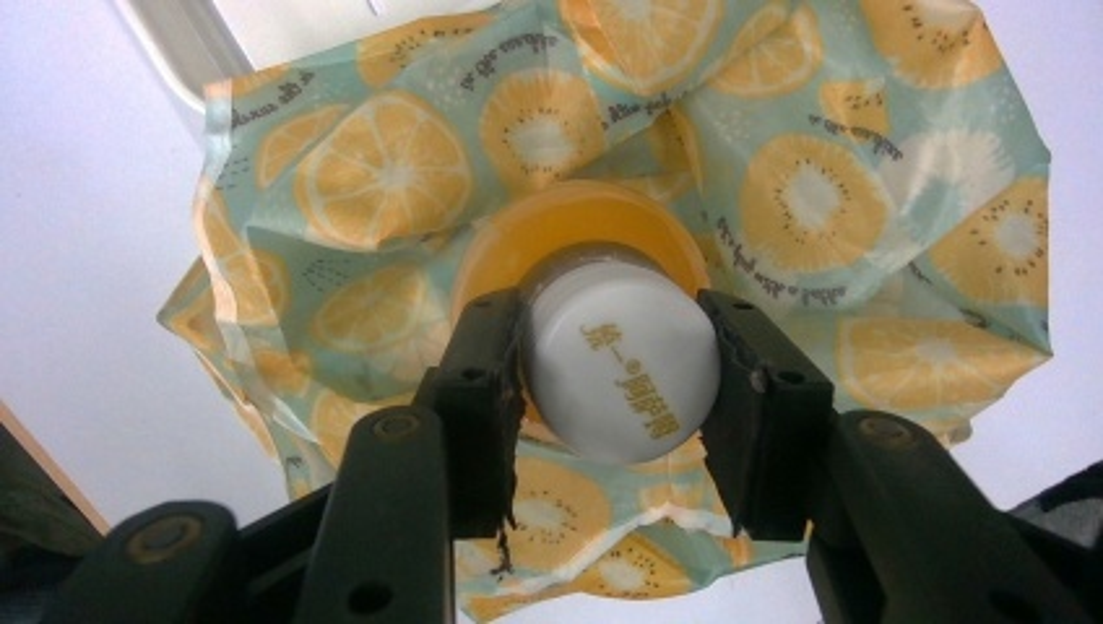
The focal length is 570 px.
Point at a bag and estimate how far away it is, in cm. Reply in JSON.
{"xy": [807, 196], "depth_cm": 18.4}
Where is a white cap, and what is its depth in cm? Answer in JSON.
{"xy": [623, 370], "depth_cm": 9.1}
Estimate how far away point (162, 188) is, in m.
0.23
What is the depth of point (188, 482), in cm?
24.9
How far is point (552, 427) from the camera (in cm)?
9.4
